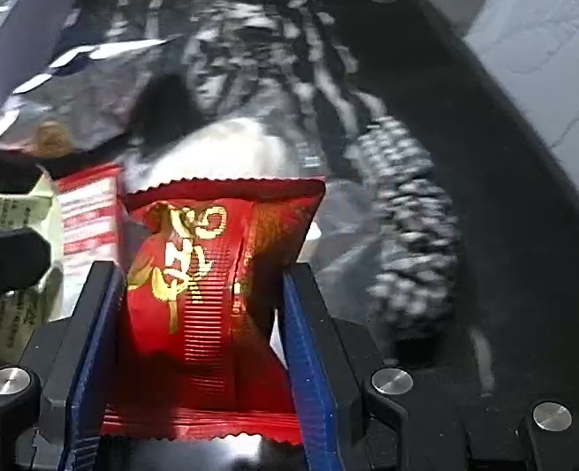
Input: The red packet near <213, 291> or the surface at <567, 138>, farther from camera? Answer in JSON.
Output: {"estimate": "surface at <567, 138>"}
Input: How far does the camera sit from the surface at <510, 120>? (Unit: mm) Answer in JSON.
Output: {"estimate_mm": 236}
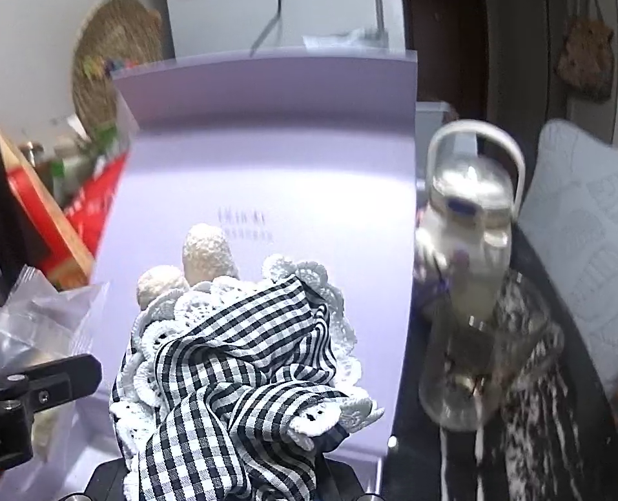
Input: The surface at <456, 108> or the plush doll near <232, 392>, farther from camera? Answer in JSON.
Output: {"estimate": "surface at <456, 108>"}
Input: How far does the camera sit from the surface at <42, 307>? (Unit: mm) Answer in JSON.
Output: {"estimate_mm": 152}
